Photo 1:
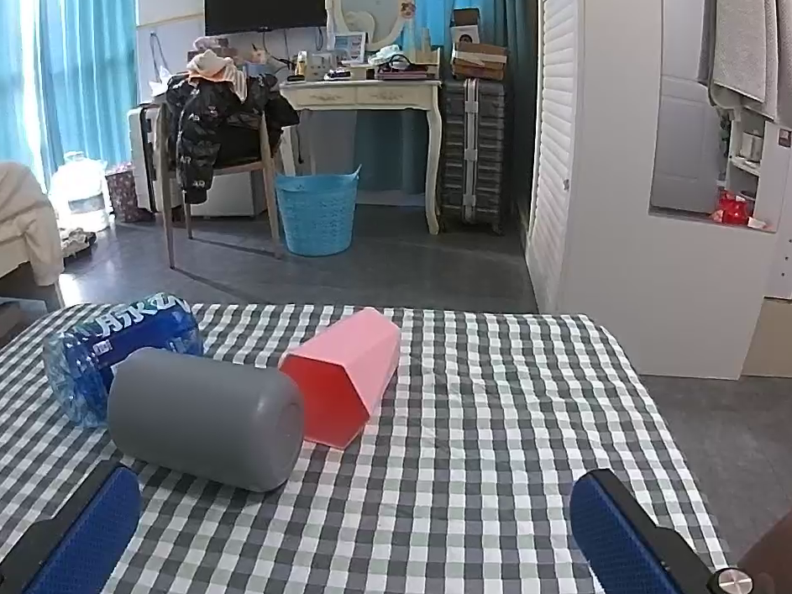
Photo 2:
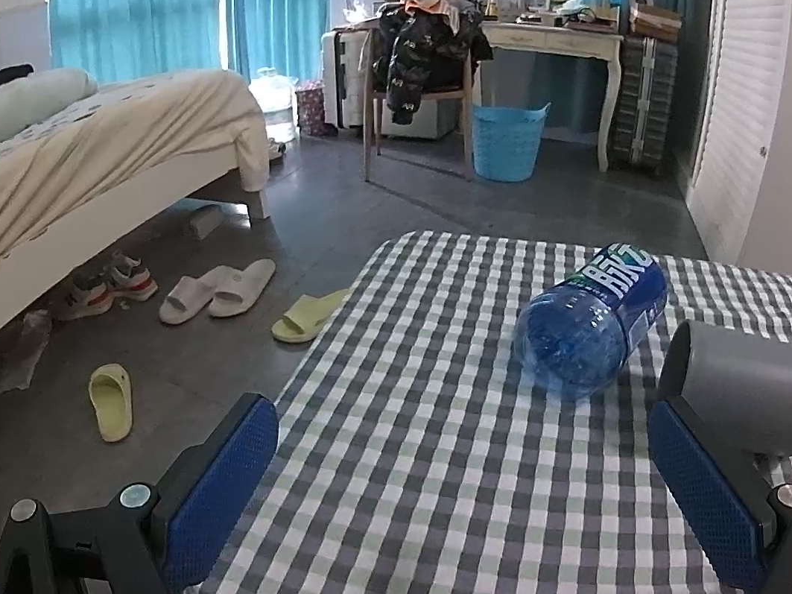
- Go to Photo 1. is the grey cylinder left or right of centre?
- left
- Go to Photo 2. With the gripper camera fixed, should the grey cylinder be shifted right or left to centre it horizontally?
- left
